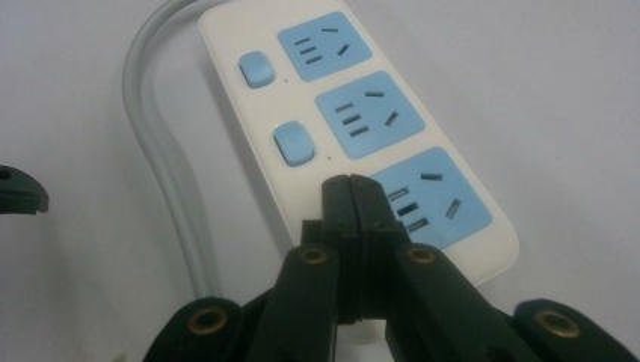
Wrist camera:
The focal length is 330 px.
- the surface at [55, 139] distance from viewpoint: 6.5 inches
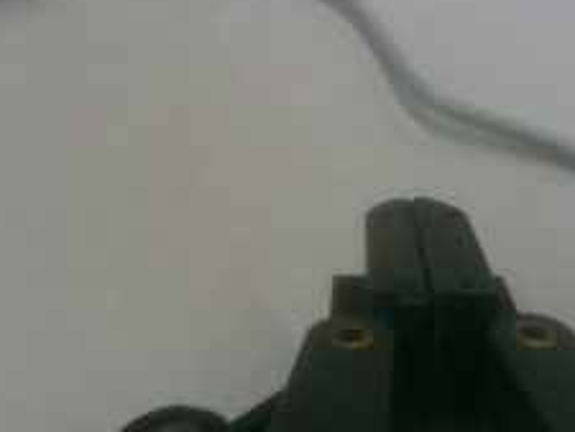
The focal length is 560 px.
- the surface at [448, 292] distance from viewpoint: 3.0 inches
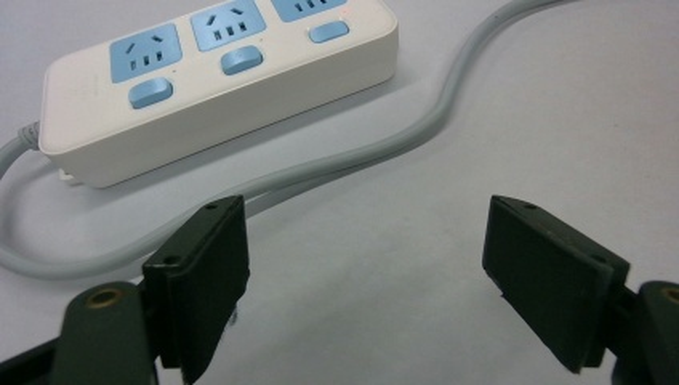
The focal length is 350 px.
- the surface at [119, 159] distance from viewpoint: 6.0 inches
